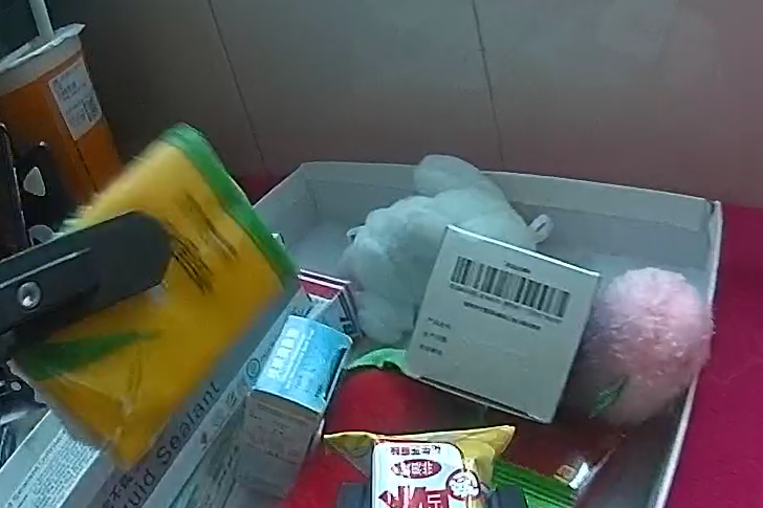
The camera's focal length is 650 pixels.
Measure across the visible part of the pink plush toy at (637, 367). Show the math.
Physical size ≈ 5.5 cm
Opposite edges: (619, 424), (670, 271)
Size in the image = √((670 - 619)² + (424 - 271)²) = 161 px
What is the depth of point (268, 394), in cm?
20.9
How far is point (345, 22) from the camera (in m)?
0.380
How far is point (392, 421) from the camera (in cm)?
22.7
